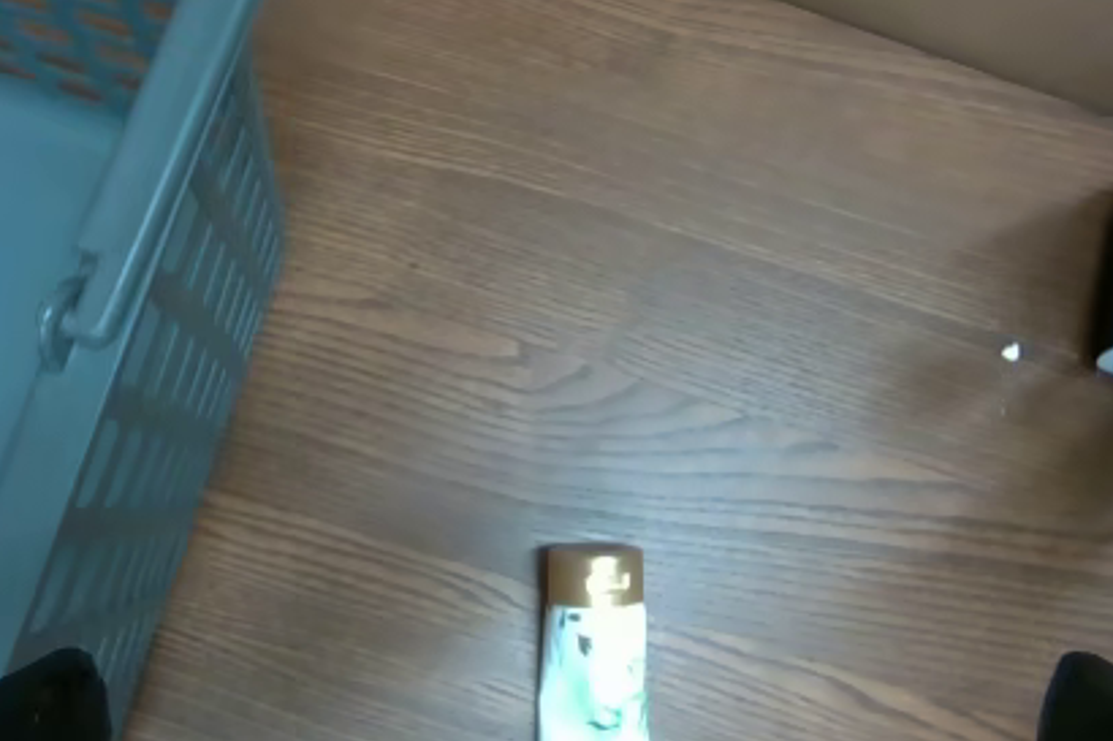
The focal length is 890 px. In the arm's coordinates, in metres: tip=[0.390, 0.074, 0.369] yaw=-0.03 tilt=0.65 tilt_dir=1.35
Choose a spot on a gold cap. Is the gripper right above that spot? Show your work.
Gold cap: pixel (590, 574)
Where the gripper would land: (458, 582)
Offset right in the image ≈ 0.062 m
Offset up in the image ≈ 0.005 m
Image right, in the arm's axes = (cos(yaw), sin(yaw)) = (cos(-0.03), sin(-0.03)) = (1.000, -0.030)
Image up, in the arm's axes = (-sin(yaw), cos(yaw)) = (0.030, 1.000)
Move = offset right × image right + offset up × image up = 0.062 × (1.000, -0.030) + 0.005 × (0.030, 1.000) = (0.062, 0.003) m
Goal = tip + move = (0.390, 0.074) + (0.062, 0.003) = (0.452, 0.077) m
Distance to move = √(0.062² + 0.003²) = 0.062 m
Lined up (within 0.02 m)? 0.062 ≥ 0.02, so no
